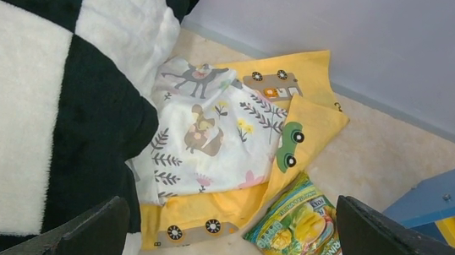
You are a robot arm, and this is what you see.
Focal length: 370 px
Q: In this wrist-cam shot, is the yellow printed cloth at column 200, row 217 on the left or the right side of the fingers?
A: Left
Q: In this wrist-cam shot, is the green candy bag at column 293, row 235 on the left or the right side of the fingers?
A: Right
Q: Question for the scene: gripper goes 0.1 m ahead in its facing direction — is the yellow printed cloth at column 200, row 217 still beyond it?
A: Yes
Q: Estimate the distance from the camera to the green candy bag at column 293, row 235. Round it.
A: 0.47 m
